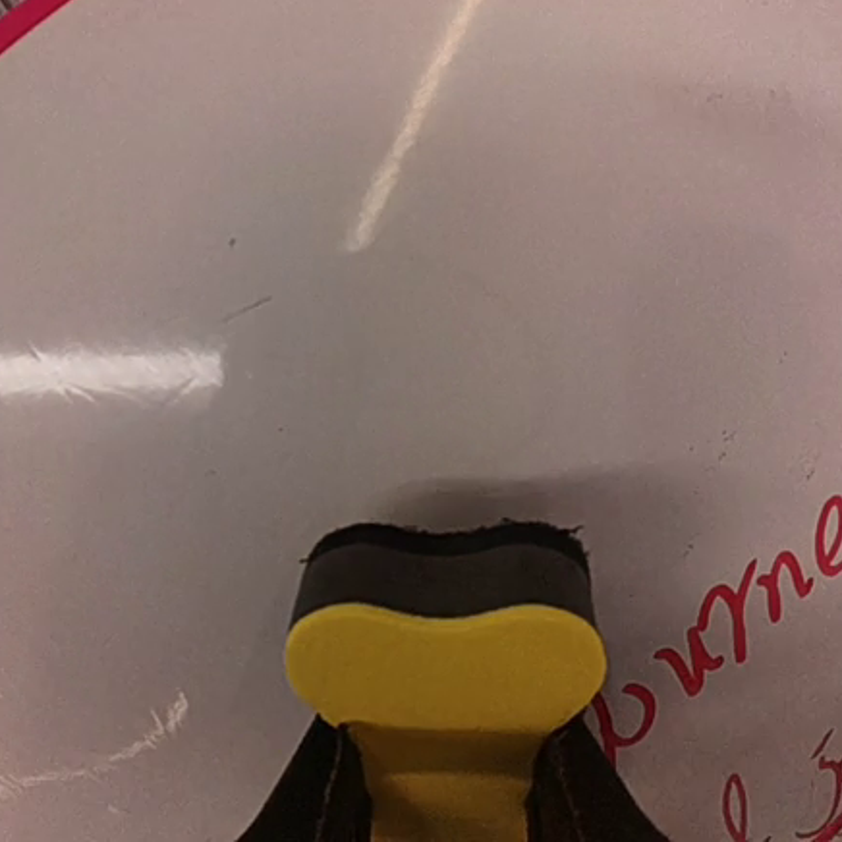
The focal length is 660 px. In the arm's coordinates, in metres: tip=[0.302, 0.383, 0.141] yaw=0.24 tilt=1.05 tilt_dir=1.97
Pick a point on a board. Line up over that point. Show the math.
Board: at (302, 228)
Going straight down, the gripper lands at: (448, 712)
Gap right in the image ~ -0.011 m
Gap up in the image ~ 0.067 m
Image right, in the arm's axes = (cos(yaw), sin(yaw)) = (cos(0.24), sin(0.24)) = (0.971, 0.238)
Image up, in the arm's axes = (-sin(yaw), cos(yaw)) = (-0.238, 0.971)
Move = gap right * image right + gap up * image up = -0.011 * (0.971, 0.238) + 0.067 * (-0.238, 0.971) = (-0.027, 0.062) m
Goal = tip + move = (0.302, 0.383) + (-0.027, 0.062) = (0.275, 0.445) m
Length of the move = sqrt((-0.027)**2 + 0.062**2) = 0.068 m
Already lined up (within 0.02 m)? 0.068 >= 0.02, so no
